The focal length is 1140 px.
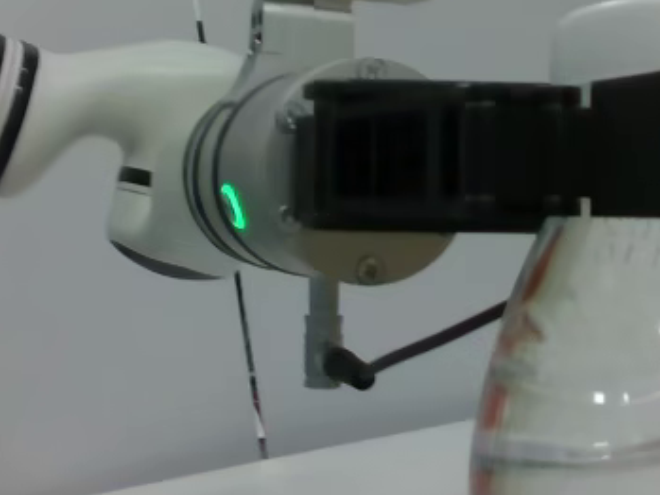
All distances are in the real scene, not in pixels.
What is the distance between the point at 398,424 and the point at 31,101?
0.490 meters

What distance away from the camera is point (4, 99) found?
41.5cm

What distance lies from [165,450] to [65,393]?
0.264 feet

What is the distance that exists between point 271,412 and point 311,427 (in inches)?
1.23

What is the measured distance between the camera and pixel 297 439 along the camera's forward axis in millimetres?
838

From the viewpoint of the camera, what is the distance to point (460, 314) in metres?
0.839

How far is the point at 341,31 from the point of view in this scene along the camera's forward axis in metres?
0.344

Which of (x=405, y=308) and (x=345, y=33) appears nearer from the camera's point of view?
(x=345, y=33)

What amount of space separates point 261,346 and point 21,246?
7.10 inches

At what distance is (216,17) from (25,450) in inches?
12.76

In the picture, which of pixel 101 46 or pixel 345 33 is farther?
pixel 101 46

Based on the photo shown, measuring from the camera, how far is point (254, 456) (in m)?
0.831

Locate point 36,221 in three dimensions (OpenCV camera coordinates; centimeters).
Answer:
(-19.9, -1.8, 78.5)

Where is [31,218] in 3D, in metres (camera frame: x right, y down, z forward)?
(-0.203, -0.020, 0.784)

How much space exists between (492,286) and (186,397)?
0.234 metres

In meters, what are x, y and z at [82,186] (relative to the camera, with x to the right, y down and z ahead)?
(-0.169, -0.042, 0.787)

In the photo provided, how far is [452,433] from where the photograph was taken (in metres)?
0.807

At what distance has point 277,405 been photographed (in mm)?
833

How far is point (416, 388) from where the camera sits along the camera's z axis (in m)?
0.843

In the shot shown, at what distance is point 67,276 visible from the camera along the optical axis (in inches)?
31.23
